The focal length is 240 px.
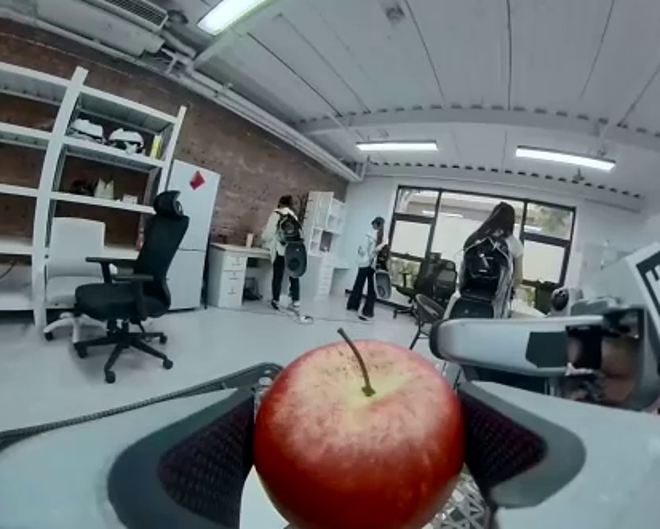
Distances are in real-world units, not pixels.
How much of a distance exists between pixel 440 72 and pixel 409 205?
9.903 ft

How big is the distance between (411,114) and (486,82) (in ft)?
3.341

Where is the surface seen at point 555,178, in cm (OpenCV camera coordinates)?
(374.6, -151.6, 294.6)

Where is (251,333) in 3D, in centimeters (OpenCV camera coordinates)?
(-77.9, 67.1, 230.7)

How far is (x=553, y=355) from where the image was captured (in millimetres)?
90

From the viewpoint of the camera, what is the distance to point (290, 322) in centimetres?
283.9

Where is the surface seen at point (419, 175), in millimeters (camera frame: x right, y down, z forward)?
(1721, -1776, 4375)

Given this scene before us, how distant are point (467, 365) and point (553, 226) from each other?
5.056 m

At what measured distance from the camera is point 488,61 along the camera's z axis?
1498 mm

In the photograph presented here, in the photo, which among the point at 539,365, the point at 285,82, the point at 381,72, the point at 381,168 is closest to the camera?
the point at 539,365

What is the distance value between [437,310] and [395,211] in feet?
10.705

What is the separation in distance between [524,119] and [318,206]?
323.0 cm

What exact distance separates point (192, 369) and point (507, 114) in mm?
3745

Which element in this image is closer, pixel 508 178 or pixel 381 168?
pixel 508 178

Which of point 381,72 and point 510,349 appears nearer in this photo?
point 510,349

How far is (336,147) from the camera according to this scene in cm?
448.9

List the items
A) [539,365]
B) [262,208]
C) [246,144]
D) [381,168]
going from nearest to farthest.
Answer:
[539,365]
[246,144]
[262,208]
[381,168]

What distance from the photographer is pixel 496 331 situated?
108 millimetres

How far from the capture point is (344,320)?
10.819ft

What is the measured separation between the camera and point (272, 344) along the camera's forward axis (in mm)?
2157

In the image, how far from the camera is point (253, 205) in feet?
11.612

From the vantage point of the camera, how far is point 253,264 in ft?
11.731

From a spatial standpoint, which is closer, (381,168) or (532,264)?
(532,264)
